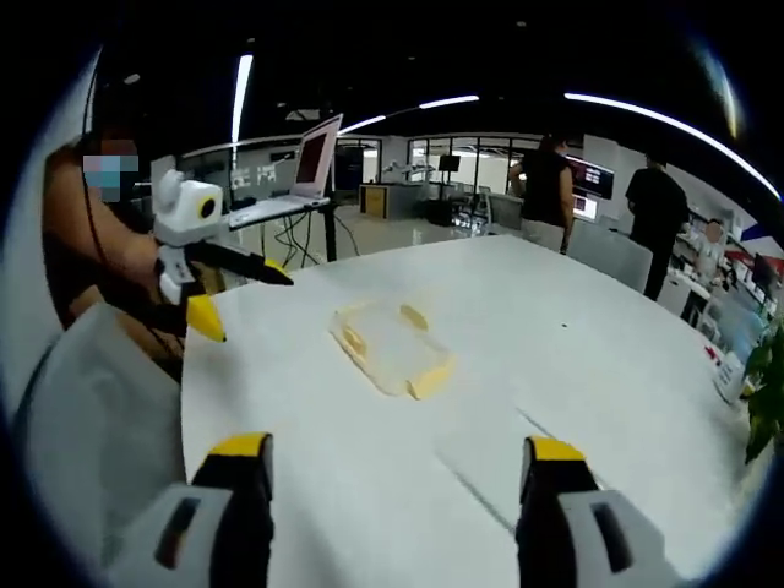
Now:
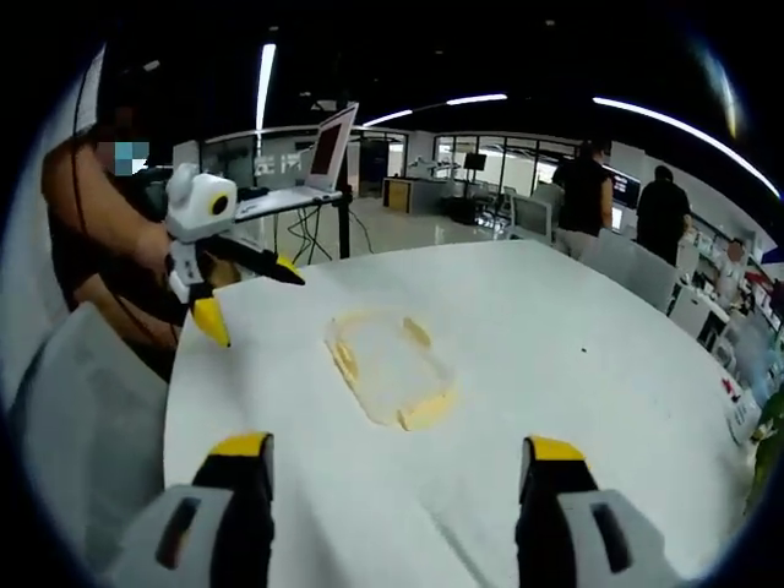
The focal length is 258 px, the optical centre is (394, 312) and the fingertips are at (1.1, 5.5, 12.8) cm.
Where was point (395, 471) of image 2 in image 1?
[409, 434]
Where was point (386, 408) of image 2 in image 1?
[395, 382]
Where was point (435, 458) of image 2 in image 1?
[443, 421]
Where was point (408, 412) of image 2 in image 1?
[416, 383]
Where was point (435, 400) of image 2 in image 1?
[437, 373]
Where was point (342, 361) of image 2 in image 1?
[350, 345]
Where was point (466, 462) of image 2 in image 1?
[470, 423]
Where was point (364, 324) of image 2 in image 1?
[366, 312]
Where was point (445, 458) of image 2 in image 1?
[452, 421]
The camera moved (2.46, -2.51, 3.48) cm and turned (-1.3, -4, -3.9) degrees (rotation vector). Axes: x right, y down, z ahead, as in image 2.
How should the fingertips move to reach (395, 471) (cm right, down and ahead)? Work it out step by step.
Same point in image 1: (409, 434)
Lens distortion: too large to triangulate
Depth ≈ 19.6 cm
Right of the camera ≈ 0.1 cm
Down from the camera ≈ 13.9 cm
Offset = (right, down, depth) − fingertips = (0.1, 13.9, 19.6) − (1.1, 5.5, 12.8) = (-1.0, 8.4, 6.8) cm
Between the fingers? no
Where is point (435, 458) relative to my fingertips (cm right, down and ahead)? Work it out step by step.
Same point in image 1: (443, 421)
Lens distortion: too large to triangulate
Depth ≈ 20.7 cm
Right of the camera ≈ 3.8 cm
Down from the camera ≈ 13.4 cm
Offset = (right, down, depth) − fingertips = (3.8, 13.4, 20.7) − (1.1, 5.5, 12.8) = (2.7, 7.9, 7.9) cm
Between the fingers? no
